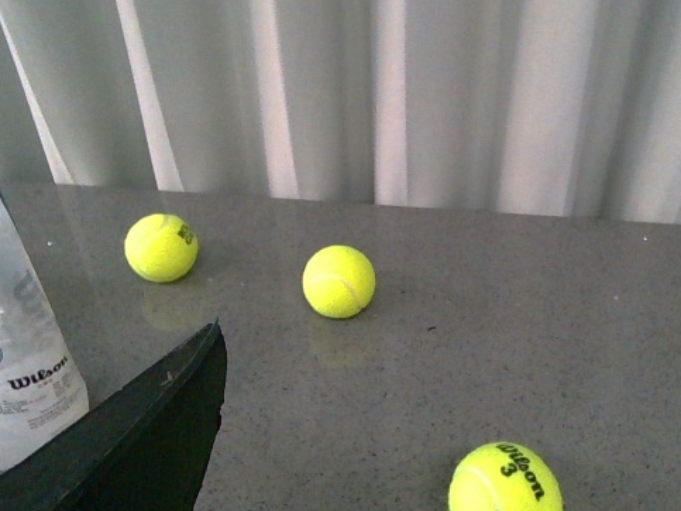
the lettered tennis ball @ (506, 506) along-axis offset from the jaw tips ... 10.8 centimetres
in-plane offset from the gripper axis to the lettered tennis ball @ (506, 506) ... right 4.7 centimetres, down 21.8 centimetres
